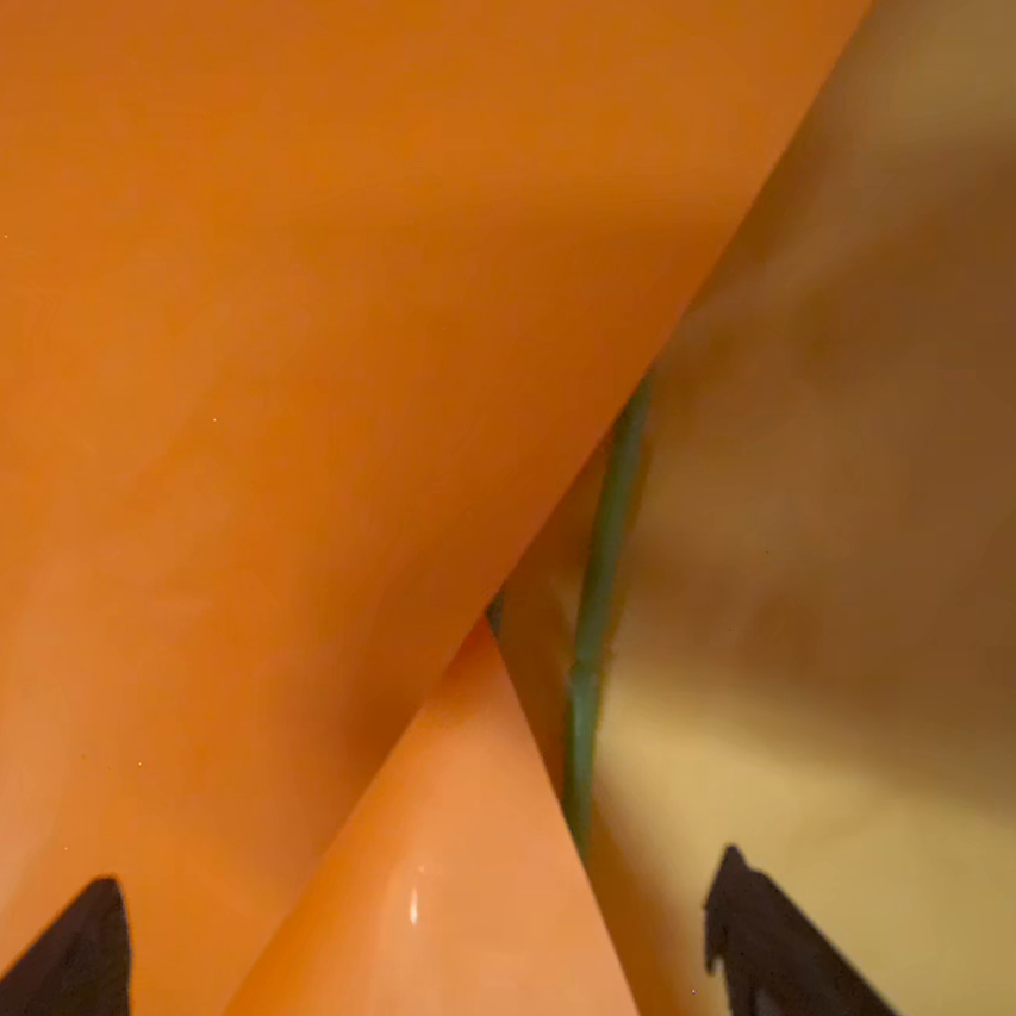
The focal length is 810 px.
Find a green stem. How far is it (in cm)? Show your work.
Position in the image: (612, 516)
Edge pixels: (569, 829), (627, 404)
Apparent size = √((627 - 569)² + (829 - 404)²) = 429 px
Physical size ≈ 7.7 cm
Distance from the camera = focal length × physical size / apparent size = 810 × 7.7 / 429 = 14.5 cm
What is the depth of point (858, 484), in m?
0.141
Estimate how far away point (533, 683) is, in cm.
15.9
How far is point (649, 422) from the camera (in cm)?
15.2
